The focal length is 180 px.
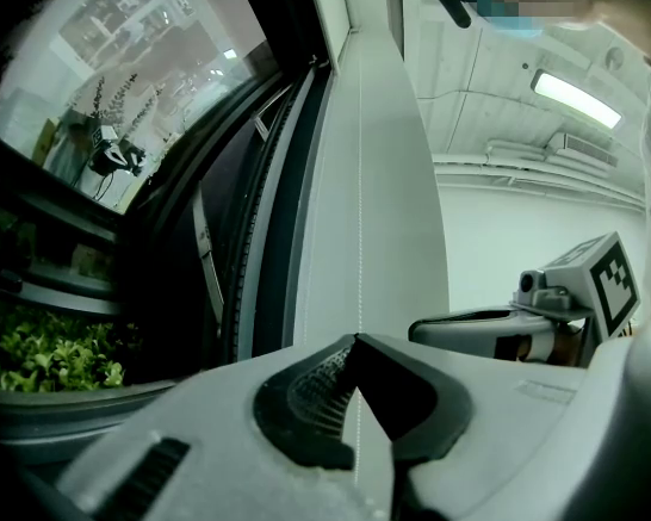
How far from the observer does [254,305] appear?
0.244m

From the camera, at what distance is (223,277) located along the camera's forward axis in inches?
10.64

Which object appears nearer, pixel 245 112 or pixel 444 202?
pixel 245 112

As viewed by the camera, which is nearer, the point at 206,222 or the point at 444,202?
the point at 206,222

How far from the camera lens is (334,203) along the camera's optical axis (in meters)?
0.297

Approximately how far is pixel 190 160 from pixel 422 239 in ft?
1.625

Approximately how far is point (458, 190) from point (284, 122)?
2116 mm

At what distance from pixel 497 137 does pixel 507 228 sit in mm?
991

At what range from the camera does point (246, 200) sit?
0.861 ft

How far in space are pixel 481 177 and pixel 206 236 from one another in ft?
7.940

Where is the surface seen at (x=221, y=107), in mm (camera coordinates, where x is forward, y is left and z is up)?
(320, 260, 355)

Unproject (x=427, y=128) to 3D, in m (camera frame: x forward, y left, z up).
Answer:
(1.325, -0.970, 1.303)

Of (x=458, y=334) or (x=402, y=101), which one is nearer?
(x=458, y=334)

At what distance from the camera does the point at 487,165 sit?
1.201 metres

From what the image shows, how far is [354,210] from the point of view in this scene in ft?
0.928

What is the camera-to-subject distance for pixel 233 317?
224 mm

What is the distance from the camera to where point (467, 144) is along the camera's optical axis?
52.73 inches
